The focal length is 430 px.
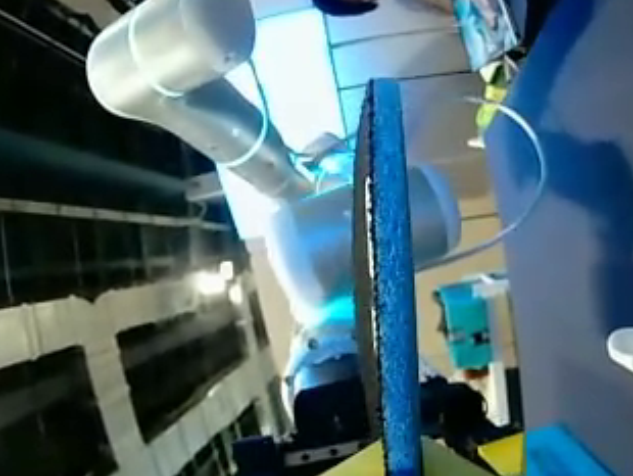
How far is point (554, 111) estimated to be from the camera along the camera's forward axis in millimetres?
530

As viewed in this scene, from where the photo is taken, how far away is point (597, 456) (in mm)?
476

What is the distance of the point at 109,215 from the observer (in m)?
4.848

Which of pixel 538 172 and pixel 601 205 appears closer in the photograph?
pixel 601 205

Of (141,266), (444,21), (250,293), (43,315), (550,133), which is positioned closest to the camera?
(550,133)

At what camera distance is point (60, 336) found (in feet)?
12.539

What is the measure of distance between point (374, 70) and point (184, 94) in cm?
165.8

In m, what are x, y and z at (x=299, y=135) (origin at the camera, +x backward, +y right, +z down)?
(-1.977, -0.091, -0.472)

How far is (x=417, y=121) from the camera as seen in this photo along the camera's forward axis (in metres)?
2.089

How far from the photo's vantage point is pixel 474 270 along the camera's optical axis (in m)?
2.262

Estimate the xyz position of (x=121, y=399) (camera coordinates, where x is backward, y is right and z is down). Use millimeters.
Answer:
(-4314, -2293, 1723)

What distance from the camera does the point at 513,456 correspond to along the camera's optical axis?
14.6 cm

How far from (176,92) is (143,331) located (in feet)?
16.796

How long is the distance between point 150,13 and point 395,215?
423mm

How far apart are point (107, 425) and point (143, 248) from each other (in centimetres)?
223.7

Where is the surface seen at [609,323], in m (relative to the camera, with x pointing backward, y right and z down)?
(-0.435, 0.356, 0.103)

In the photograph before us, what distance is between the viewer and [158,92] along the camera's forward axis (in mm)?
431

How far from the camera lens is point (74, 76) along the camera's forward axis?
4.504 metres

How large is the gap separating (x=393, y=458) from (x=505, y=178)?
91.4cm

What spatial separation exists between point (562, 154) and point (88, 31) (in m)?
5.686

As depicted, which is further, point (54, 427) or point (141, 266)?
point (141, 266)

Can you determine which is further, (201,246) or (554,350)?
(201,246)

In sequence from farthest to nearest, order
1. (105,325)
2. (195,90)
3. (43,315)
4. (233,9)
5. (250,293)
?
(250,293) > (105,325) > (43,315) > (195,90) > (233,9)
